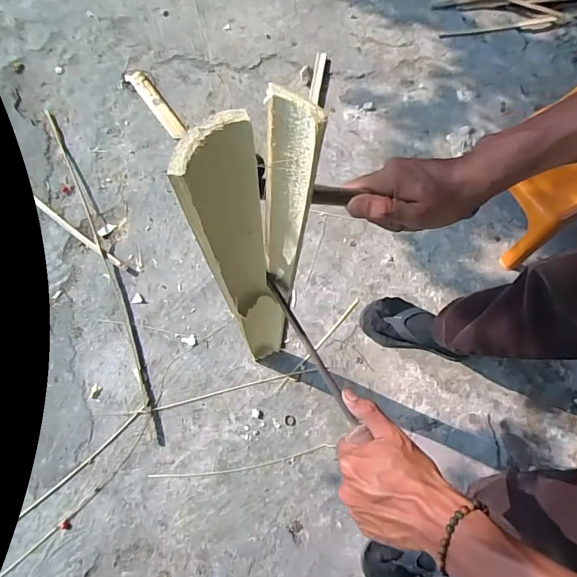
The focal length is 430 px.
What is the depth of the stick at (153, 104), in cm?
121.8
